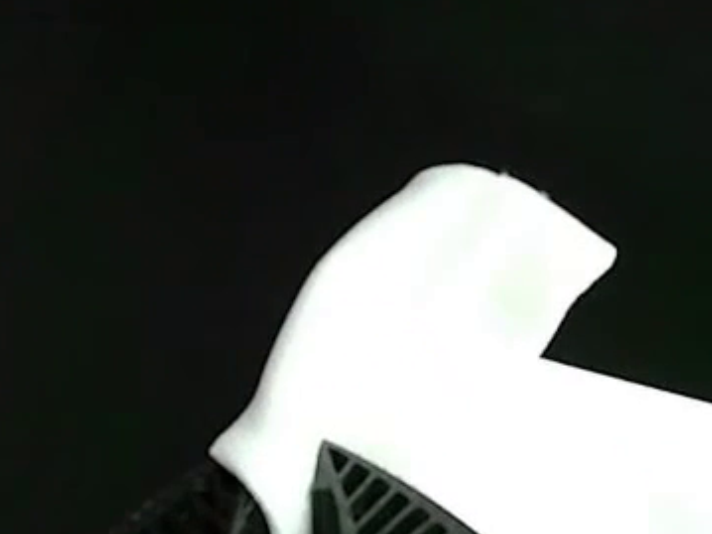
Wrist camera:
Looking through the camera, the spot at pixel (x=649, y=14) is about 19.2 centimeters away.
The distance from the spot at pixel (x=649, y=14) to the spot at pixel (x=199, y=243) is 11.5 centimeters.
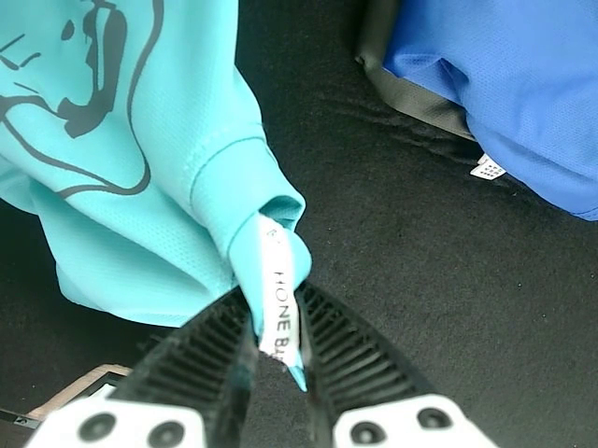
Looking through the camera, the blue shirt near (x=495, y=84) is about 20.0 centimeters away.
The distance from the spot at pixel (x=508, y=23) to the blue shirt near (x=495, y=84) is 2.6 centimeters.
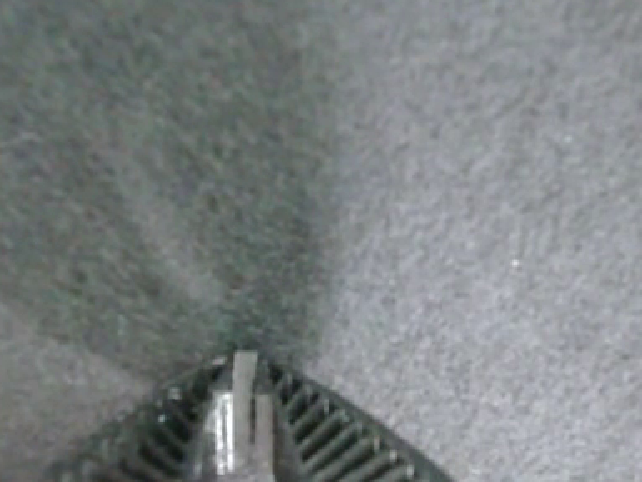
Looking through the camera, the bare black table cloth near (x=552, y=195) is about 13.8 centimeters away.
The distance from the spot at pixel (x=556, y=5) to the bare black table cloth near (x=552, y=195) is 3.3 centimeters.
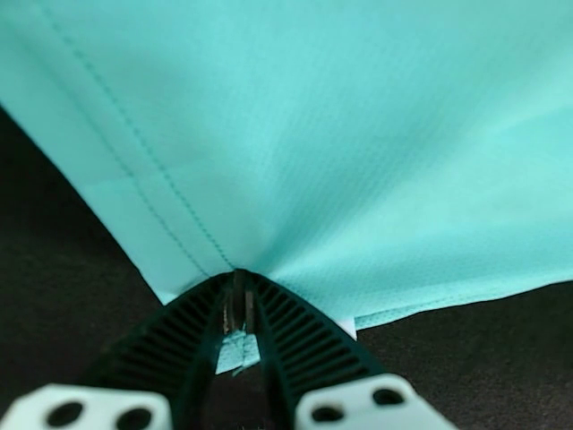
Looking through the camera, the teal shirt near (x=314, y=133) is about 11.9 centimeters away.
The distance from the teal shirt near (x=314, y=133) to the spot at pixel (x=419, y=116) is 3.1 centimeters.
